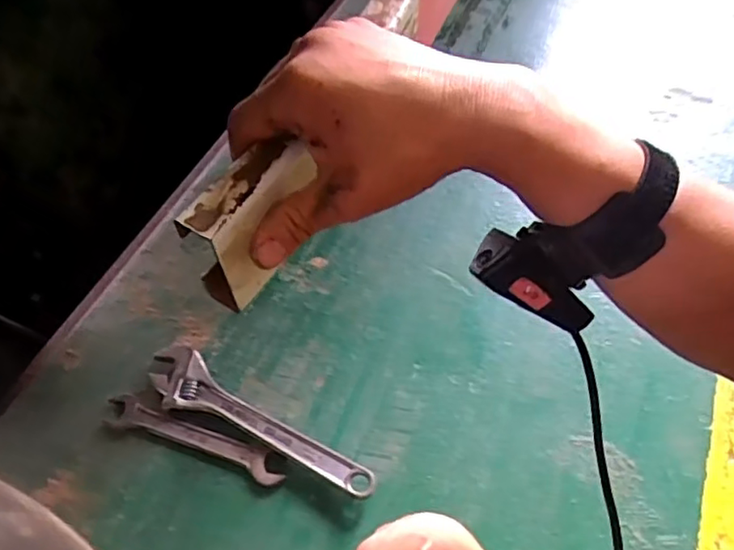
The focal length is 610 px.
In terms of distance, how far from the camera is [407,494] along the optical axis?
0.625m

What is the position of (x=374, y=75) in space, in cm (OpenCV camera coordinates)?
(0.3, -8.8, 27.1)

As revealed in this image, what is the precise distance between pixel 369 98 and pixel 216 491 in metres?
0.493

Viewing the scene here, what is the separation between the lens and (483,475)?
2.080 feet

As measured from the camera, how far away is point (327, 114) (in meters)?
0.276

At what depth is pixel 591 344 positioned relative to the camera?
2.347 feet

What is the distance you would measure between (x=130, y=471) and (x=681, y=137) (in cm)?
86.0

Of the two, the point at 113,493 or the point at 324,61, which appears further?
the point at 113,493

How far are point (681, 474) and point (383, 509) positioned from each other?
1.031 feet

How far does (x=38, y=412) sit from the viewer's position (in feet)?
2.225

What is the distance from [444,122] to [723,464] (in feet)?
1.873

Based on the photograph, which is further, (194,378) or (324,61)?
(194,378)

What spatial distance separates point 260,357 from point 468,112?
1.663 ft

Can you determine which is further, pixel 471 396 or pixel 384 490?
pixel 471 396

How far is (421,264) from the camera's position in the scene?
794mm

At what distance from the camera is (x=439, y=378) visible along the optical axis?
70.3 centimetres

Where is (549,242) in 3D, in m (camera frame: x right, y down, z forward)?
(0.094, -0.017, 0.315)

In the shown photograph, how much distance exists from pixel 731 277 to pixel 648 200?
0.194 feet

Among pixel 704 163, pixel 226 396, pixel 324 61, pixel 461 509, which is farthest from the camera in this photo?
pixel 704 163

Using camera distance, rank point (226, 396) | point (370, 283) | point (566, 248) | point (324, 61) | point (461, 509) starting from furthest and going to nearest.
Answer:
1. point (370, 283)
2. point (226, 396)
3. point (461, 509)
4. point (566, 248)
5. point (324, 61)

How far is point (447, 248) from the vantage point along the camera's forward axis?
0.795 m

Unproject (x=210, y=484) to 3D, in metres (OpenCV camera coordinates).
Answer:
(-0.161, 0.217, 0.633)

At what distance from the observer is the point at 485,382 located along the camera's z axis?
0.703 metres
